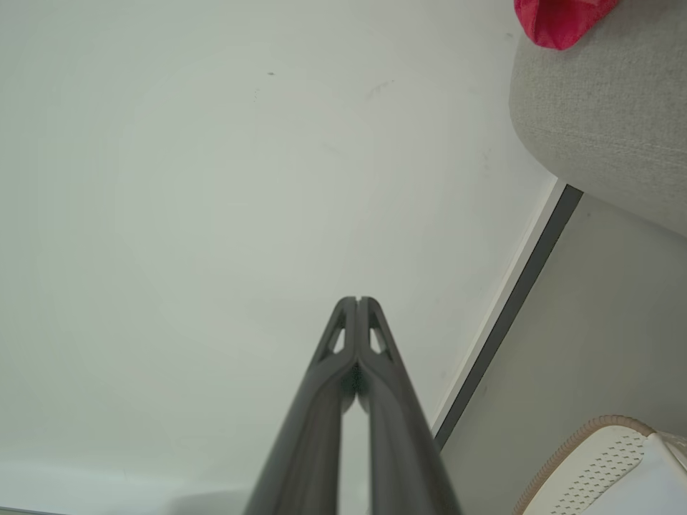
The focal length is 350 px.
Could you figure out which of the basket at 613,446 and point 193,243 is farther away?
point 193,243

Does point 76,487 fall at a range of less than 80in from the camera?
yes

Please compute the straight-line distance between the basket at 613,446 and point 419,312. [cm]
41.5cm

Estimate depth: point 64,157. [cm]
59.4cm

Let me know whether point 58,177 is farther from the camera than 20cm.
yes

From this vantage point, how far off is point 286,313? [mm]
740mm

